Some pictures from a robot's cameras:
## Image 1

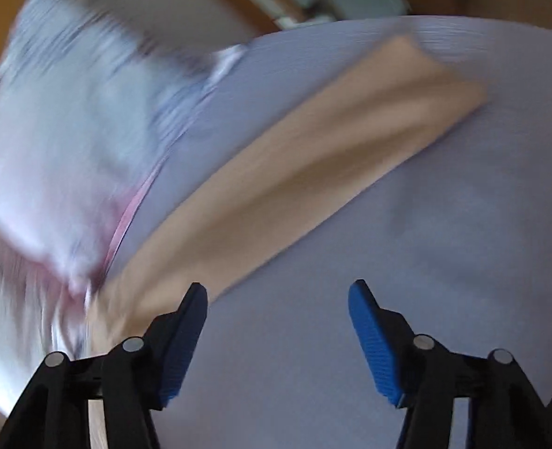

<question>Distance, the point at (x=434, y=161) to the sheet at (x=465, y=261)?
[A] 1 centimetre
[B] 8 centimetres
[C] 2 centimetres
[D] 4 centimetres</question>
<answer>[B]</answer>
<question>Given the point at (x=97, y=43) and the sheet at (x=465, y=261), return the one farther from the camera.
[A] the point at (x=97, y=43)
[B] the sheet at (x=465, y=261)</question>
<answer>[A]</answer>
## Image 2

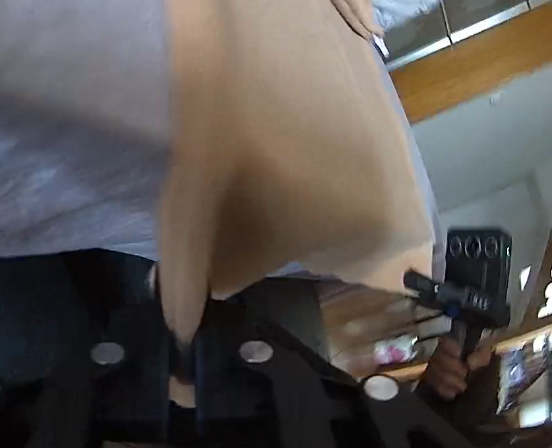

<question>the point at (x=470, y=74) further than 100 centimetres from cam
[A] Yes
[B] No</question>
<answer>[A]</answer>
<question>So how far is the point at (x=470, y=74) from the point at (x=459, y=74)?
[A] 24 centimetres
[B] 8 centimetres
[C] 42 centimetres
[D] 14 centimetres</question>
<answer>[B]</answer>
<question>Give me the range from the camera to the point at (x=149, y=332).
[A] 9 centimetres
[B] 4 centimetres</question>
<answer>[A]</answer>
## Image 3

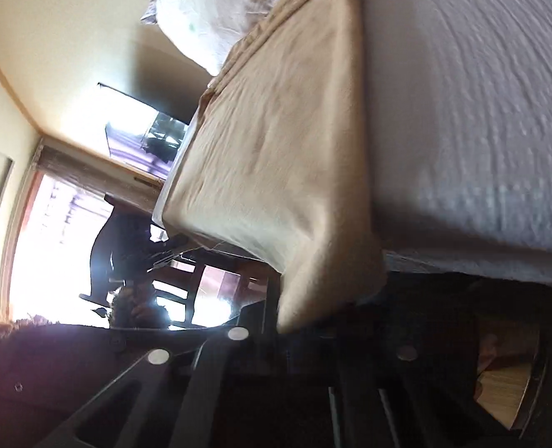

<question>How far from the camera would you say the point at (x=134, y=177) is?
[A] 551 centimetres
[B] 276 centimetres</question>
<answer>[B]</answer>
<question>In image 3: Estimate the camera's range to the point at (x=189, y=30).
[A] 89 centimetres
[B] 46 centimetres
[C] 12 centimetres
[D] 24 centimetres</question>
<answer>[B]</answer>
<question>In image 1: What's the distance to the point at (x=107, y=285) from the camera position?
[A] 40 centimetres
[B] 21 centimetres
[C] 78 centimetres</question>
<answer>[A]</answer>
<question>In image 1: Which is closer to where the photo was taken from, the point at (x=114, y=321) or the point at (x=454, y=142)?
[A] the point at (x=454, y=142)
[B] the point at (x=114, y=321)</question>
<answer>[A]</answer>
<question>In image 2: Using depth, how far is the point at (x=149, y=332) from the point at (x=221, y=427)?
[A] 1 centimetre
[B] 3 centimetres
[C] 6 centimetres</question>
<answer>[B]</answer>
